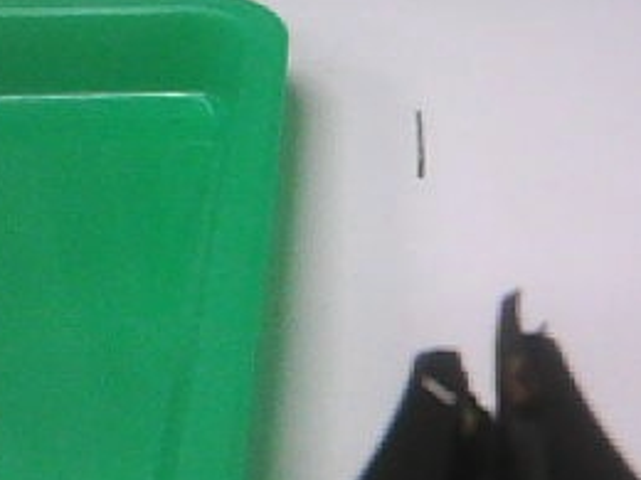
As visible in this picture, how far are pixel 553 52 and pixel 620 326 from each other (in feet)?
0.47

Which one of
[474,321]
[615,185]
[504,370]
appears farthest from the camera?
[615,185]

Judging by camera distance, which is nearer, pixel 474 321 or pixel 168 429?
pixel 168 429

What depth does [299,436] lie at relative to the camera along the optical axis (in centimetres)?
30.4

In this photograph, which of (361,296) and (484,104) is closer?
(361,296)

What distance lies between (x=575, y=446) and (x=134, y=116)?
1.104 feet

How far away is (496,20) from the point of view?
0.46 metres

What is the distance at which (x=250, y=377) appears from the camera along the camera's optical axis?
11.06 inches

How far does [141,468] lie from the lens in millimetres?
298

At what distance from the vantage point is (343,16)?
463 millimetres

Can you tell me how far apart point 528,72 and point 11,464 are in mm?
221

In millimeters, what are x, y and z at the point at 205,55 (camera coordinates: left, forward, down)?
(39, 412, -62)

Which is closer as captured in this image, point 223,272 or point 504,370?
point 504,370

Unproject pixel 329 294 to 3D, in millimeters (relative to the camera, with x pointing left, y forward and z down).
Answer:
(-3, 343, 15)

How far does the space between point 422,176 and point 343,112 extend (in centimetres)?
4.5

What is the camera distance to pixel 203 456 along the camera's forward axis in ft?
0.87

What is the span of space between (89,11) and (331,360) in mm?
160

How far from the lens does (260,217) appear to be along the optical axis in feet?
1.07

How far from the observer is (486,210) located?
0.37 m

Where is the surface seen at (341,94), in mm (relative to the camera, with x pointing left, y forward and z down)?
(-7, 421, -50)

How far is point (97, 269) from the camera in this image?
35.4 cm

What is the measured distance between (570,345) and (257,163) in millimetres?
101

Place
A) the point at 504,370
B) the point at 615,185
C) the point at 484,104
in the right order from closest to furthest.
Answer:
the point at 504,370 < the point at 615,185 < the point at 484,104
